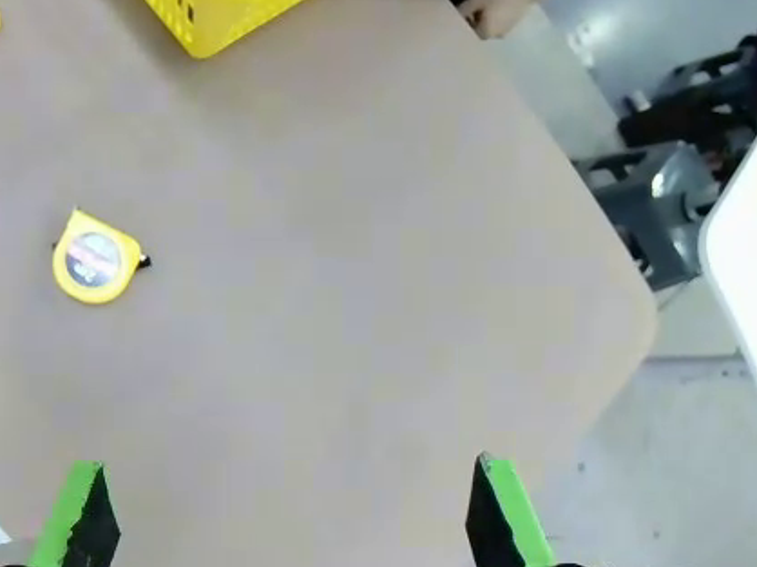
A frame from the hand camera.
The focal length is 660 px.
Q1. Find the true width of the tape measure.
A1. Best guess: 2.3 inches.

